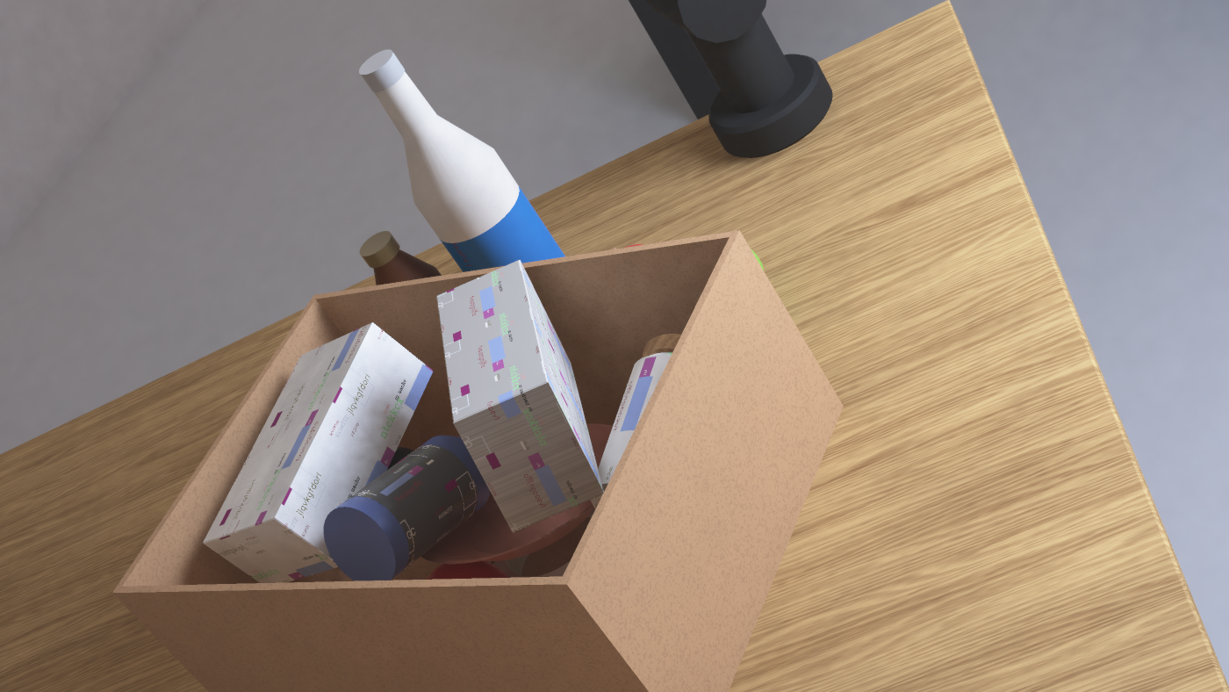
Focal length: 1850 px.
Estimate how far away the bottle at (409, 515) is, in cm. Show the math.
Actual span: about 6.0 cm
Opposite edges: (380, 476), (432, 546)
Span in the image = sqrt((432 - 380)^2 + (546 - 476)^2) = 87 px
Distance = focal length * actual span / span in the image = 1850 * 6.0 / 87 = 127.6 cm
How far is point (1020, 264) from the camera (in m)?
1.338
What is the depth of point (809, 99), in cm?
160.1
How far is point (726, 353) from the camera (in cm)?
120.2
